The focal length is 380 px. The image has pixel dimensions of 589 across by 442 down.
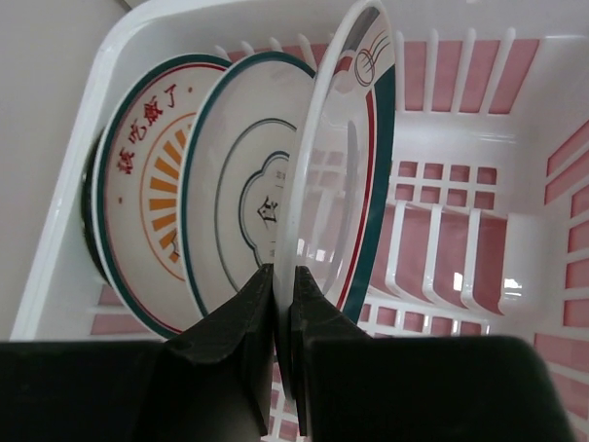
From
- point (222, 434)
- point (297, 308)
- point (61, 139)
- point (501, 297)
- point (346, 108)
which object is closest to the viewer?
point (222, 434)

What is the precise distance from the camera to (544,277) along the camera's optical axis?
220 millimetres

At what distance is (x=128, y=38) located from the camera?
0.808 ft

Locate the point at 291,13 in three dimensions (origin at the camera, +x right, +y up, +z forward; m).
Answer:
(-0.002, 0.123, 0.228)

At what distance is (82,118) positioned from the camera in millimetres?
240

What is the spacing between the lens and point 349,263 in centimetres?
22.2

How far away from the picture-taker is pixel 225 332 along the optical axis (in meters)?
0.082

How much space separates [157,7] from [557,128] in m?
0.267

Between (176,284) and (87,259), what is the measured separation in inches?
2.61

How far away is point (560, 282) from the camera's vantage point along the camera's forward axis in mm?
208

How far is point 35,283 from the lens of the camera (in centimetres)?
22.0

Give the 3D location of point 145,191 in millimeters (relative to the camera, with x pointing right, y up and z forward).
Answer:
(-81, 16, 209)

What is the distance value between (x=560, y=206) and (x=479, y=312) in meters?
0.086

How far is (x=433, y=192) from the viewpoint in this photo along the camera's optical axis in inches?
11.83

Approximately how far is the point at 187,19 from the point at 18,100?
0.767ft

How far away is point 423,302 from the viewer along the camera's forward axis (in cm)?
27.2

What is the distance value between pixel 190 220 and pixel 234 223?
0.042m

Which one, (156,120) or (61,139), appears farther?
(61,139)

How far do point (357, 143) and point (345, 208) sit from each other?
36 millimetres

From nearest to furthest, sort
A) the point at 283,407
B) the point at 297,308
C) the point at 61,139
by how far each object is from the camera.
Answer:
the point at 297,308 < the point at 283,407 < the point at 61,139

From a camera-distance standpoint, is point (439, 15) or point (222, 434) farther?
point (439, 15)

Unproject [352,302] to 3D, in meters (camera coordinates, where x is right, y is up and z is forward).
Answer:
(0.035, -0.049, 0.228)
